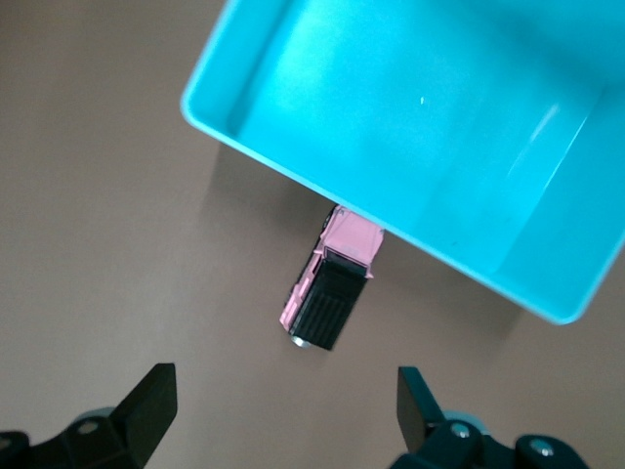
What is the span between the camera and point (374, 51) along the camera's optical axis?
33.1cm

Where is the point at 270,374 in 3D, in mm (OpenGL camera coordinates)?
(-43, -134, -364)

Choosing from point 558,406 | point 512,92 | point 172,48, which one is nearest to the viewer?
point 172,48

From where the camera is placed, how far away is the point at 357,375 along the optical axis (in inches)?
14.64

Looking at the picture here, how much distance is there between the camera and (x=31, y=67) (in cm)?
31.0

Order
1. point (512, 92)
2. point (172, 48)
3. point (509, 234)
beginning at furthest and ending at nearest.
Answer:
point (509, 234), point (512, 92), point (172, 48)

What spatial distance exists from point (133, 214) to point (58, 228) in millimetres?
66

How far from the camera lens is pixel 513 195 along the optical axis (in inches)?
14.19

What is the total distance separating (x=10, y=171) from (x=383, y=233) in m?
0.330

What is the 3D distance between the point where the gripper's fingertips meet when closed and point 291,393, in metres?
0.226

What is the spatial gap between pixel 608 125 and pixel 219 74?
333 mm

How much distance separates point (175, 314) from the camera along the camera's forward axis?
348 mm

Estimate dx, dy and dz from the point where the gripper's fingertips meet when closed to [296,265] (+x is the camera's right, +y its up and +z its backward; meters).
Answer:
(-0.006, 0.033, -0.189)

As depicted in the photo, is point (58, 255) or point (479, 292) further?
point (479, 292)

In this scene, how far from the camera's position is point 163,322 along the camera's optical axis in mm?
348

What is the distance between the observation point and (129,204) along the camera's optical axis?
13.05 inches

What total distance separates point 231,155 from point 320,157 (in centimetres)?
7.9

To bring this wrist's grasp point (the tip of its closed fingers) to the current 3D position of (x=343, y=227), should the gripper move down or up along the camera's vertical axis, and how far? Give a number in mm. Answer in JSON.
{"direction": "up", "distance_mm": 68}

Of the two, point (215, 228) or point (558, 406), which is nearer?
point (215, 228)

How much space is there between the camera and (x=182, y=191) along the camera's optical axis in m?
0.334

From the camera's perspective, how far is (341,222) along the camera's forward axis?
331 mm

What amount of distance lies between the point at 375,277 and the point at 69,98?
31.0cm

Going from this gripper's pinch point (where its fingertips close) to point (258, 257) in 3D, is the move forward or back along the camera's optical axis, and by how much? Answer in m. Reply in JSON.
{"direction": "forward", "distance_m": 0.185}

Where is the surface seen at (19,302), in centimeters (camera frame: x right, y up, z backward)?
(-26.5, -5.9, -33.5)

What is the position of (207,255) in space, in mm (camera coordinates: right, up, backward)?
(-98, -18, -344)

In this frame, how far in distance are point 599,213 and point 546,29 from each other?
0.164 m
